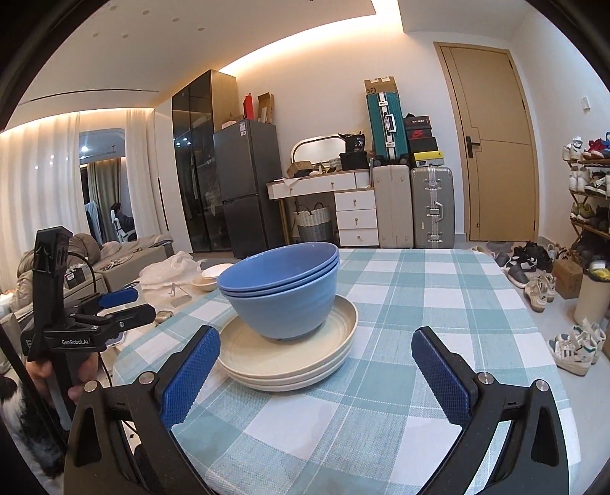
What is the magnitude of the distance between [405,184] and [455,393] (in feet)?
6.090

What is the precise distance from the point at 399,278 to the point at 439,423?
361 mm

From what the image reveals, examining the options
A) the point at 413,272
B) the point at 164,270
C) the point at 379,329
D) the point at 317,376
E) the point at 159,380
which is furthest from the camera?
the point at 164,270

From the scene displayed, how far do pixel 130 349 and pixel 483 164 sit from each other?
268.2 cm

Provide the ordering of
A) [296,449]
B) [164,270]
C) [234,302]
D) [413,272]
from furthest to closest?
1. [164,270]
2. [413,272]
3. [234,302]
4. [296,449]

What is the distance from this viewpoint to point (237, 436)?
0.178 m

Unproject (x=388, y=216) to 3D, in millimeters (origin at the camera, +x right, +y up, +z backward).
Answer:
(588, 388, -1822)

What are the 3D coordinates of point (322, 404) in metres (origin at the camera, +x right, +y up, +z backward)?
(0.006, -0.151, -0.216)

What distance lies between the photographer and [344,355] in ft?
0.810

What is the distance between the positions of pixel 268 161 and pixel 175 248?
6.140 feet

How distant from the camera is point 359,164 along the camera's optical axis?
1.815 metres

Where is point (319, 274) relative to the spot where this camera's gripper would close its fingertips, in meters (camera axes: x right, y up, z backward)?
(0.002, 0.024, -0.119)

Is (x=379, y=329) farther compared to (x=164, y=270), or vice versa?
(x=164, y=270)

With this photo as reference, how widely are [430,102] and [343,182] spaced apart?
1.261m

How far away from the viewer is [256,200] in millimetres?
2152

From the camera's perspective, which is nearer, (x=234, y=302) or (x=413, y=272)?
(x=234, y=302)

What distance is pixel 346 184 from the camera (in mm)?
1863

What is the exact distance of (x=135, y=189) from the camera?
2455mm

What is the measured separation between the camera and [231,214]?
233.0 cm

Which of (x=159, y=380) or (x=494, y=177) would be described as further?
(x=494, y=177)

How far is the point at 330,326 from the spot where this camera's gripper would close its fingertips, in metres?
0.204

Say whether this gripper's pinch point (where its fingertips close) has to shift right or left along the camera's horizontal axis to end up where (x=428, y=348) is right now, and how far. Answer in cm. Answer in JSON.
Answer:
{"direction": "right", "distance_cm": 4.7}

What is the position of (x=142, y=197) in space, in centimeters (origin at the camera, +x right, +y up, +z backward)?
(-249.7, 94.7, -255.3)

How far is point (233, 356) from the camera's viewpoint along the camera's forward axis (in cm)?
29.2

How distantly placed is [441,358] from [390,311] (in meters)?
0.313

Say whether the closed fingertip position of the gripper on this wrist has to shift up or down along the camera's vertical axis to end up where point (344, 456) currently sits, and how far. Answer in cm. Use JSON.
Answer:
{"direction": "down", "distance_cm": 13.5}

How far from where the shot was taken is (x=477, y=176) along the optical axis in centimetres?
177.1
